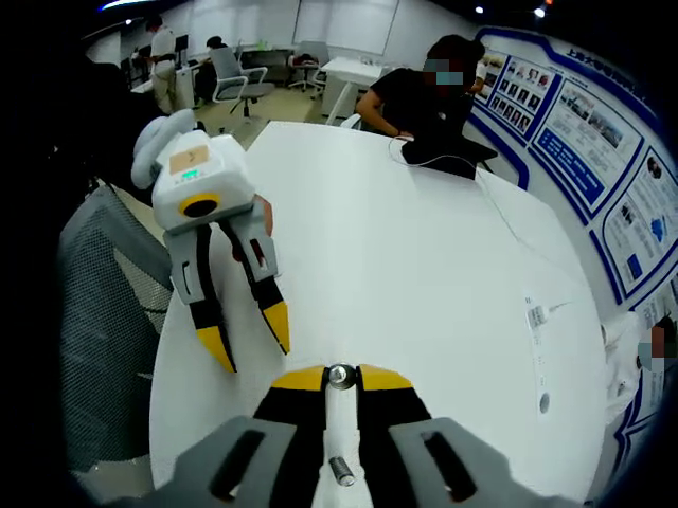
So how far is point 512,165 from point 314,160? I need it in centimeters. 275.2 centimeters
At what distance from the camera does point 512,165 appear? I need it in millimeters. 1934 millimeters
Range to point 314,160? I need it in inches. 16.6 inches
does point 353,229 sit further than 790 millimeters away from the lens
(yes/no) no
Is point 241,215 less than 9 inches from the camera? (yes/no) yes
